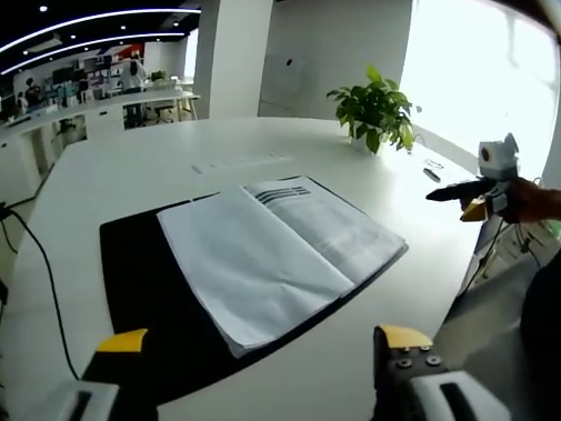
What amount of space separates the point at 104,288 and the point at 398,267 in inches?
17.70

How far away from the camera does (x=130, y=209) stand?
0.376 metres

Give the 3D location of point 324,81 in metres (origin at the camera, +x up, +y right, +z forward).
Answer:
(1.679, 0.600, 2.687)

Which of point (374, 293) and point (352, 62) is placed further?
point (352, 62)

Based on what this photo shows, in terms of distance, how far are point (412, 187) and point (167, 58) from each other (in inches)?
282.17

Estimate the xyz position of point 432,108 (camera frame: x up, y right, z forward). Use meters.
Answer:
(1.076, 1.588, 1.883)

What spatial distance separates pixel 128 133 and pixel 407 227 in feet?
3.355

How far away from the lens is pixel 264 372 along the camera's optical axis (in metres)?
0.192

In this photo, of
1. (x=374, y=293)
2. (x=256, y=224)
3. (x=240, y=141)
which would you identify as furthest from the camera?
(x=240, y=141)

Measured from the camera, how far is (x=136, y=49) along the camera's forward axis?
4.544m

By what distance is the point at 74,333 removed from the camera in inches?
6.37

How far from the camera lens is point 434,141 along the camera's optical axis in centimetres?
192.6

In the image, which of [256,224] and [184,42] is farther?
[184,42]

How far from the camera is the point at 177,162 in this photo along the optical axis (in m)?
0.575

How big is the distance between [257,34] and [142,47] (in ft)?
16.182

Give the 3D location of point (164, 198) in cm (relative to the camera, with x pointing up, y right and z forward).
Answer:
(2.7, -22.7, 42.3)

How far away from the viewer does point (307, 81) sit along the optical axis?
2.881m

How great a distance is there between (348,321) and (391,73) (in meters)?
2.724

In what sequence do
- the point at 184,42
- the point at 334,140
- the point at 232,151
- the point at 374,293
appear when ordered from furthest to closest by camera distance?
the point at 184,42 > the point at 334,140 > the point at 232,151 > the point at 374,293

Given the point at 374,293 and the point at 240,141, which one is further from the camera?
the point at 240,141

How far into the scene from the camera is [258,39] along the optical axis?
239.8 cm

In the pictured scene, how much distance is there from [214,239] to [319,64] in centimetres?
312.2

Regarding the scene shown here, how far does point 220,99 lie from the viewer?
261.3cm
